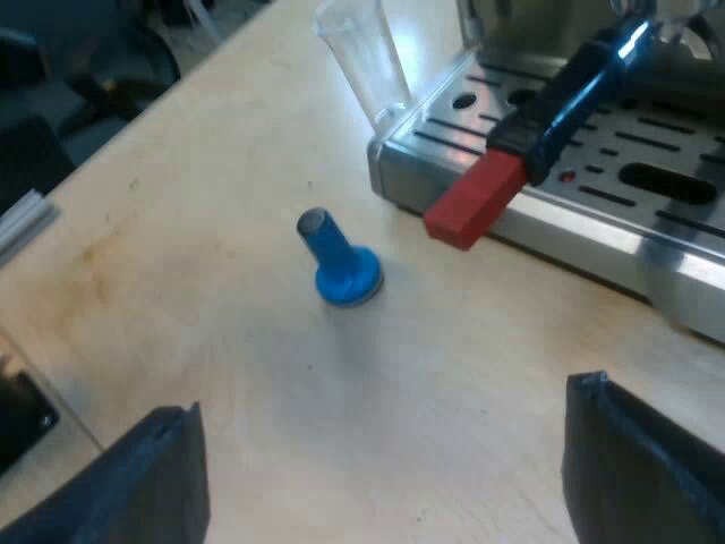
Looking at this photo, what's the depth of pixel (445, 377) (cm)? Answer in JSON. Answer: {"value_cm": 43.3}
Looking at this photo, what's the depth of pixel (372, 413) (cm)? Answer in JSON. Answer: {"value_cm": 43.7}
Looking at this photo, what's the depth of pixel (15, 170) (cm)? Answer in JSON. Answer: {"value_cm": 116.8}
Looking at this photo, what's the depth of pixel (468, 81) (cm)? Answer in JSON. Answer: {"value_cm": 51.8}
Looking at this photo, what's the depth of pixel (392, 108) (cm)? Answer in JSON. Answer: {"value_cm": 58.1}
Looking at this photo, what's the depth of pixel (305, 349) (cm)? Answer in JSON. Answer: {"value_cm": 48.8}
